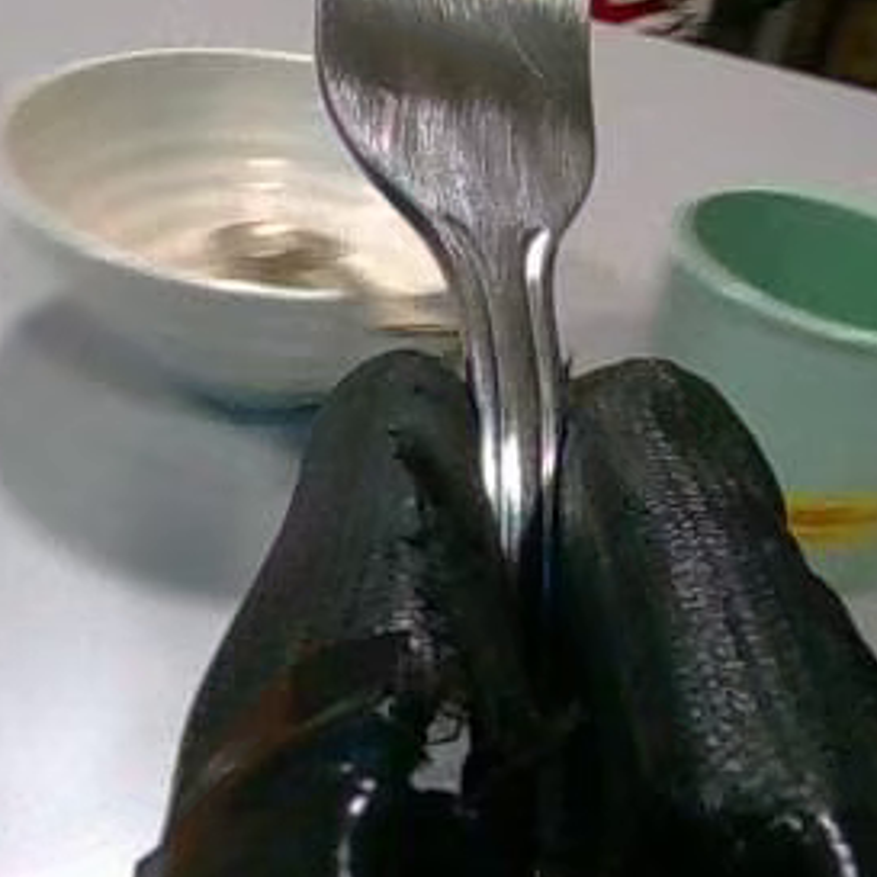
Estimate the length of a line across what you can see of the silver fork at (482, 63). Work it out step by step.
Actual span ≈ 2.5 cm
Endpoints: (319, 47), (587, 74)
Span in the image = √((587 − 319)² + (74 − 47)²) = 269 px
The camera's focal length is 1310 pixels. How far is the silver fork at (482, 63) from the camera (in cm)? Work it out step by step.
Depth = focal length × actual span ÷ span in the image = 1310 × 2.5 ÷ 269 = 12.2 cm
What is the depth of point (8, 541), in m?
0.29
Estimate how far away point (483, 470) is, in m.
0.09
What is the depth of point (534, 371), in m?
0.10
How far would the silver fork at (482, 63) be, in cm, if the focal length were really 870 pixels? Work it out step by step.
Depth = focal length × actual span ÷ span in the image = 870 × 2.5 ÷ 269 = 8.1 cm
